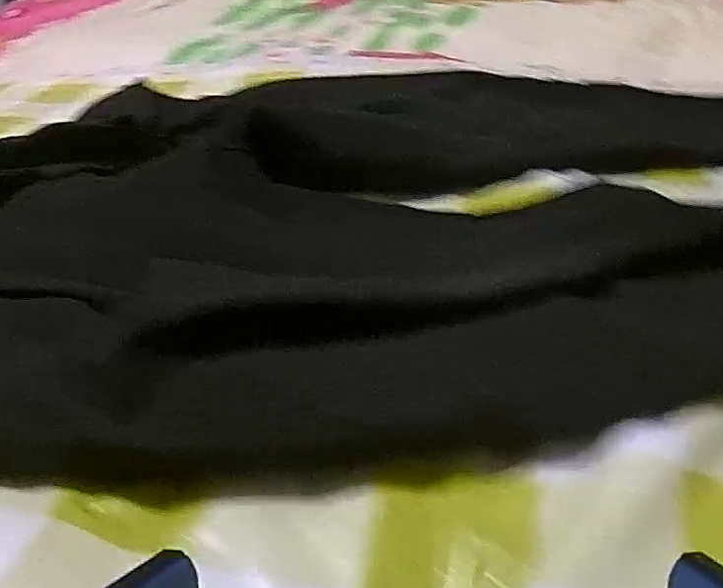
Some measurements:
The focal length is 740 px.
The surface at (318, 235) has a depth from the camera of 39.0 cm.
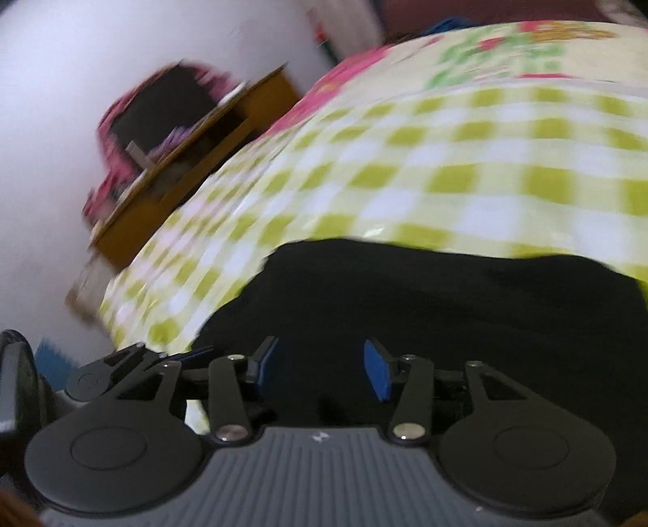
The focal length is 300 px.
The surface at (531, 229) has a depth from the camera of 20.4 cm.
